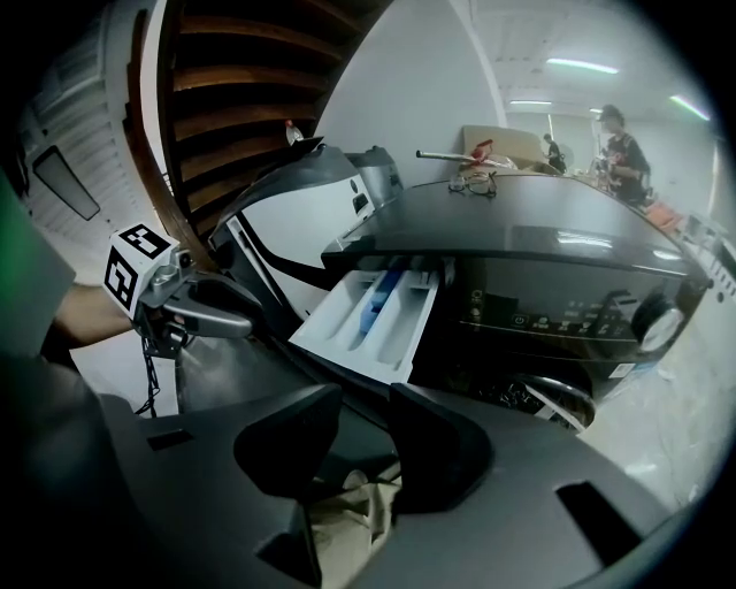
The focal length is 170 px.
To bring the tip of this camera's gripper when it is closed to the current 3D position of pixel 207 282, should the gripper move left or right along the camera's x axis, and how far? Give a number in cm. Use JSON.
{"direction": "left", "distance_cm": 19.8}

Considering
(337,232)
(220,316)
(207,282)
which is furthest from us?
(337,232)

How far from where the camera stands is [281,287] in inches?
24.60

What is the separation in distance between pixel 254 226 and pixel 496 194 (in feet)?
2.14

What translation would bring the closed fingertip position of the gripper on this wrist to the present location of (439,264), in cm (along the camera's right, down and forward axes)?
(8.9, -8.9, 7.4)

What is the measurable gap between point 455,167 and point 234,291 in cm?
165.2

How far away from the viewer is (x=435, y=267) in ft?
0.62

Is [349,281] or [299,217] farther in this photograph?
[299,217]

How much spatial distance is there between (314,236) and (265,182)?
237 mm

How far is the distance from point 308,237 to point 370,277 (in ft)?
1.11

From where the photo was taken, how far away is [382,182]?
3.251 ft

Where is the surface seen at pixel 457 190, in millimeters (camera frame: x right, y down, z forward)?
(227, -264, 360)

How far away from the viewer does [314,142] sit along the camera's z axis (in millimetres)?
487

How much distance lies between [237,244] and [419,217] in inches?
24.88

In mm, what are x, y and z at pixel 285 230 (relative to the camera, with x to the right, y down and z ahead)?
(-242, -202, 482)

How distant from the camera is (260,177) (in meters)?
0.49

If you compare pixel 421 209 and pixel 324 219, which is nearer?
pixel 421 209

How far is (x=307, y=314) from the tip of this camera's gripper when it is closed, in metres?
0.64

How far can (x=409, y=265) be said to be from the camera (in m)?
0.21

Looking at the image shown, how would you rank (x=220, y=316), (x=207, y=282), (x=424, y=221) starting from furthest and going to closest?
(x=424, y=221), (x=207, y=282), (x=220, y=316)

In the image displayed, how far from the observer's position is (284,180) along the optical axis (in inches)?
16.26

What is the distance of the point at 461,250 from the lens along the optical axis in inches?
6.30

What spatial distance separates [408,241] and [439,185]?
412mm

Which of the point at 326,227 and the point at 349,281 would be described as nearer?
the point at 349,281

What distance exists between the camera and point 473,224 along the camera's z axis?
0.20m

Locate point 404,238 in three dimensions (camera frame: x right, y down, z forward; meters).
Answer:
(0.053, -0.080, 0.227)
